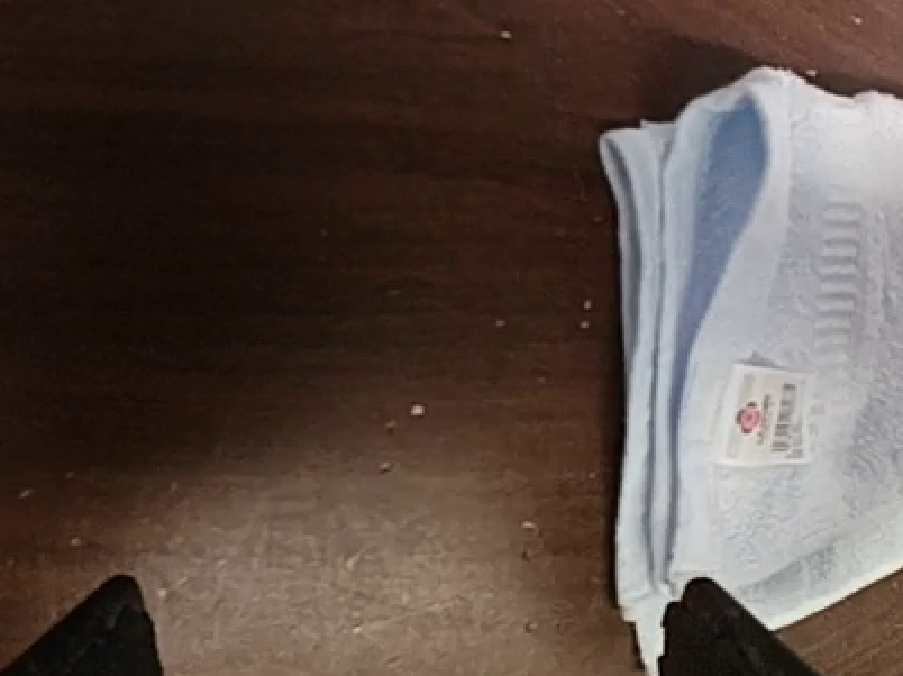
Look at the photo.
Please find the distance between the towel seen at <850, 311> and the gripper's fingertips. [millimetres] No need to be exact. -> ~203 mm
Please find the distance between the small white label seen at <767, 400> and the gripper's fingertips. [millimetres] No need to be exact. -> ~161 mm
